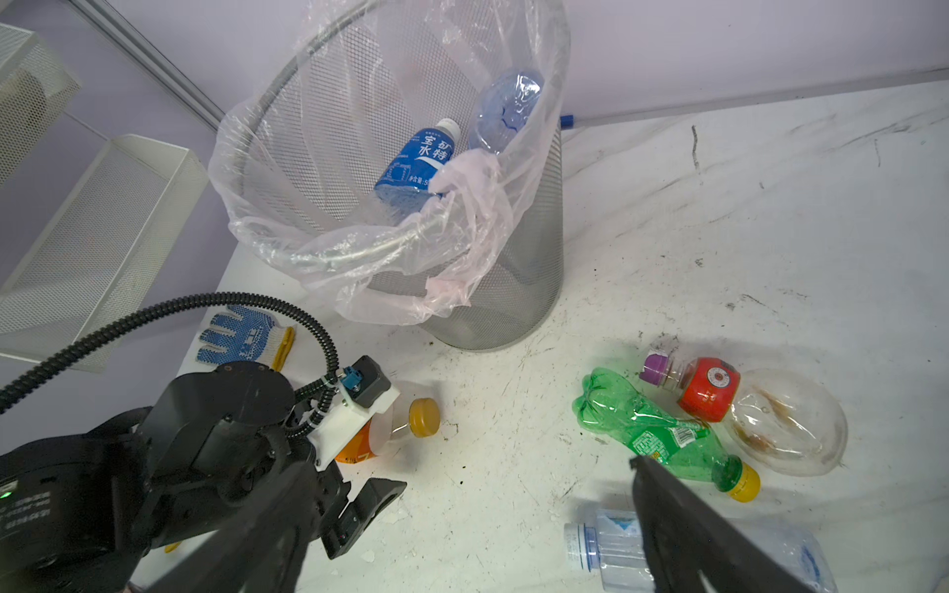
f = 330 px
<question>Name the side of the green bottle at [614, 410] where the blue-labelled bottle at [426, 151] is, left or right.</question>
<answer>Left</answer>
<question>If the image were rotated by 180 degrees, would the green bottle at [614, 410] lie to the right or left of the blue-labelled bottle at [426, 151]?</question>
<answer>Left</answer>
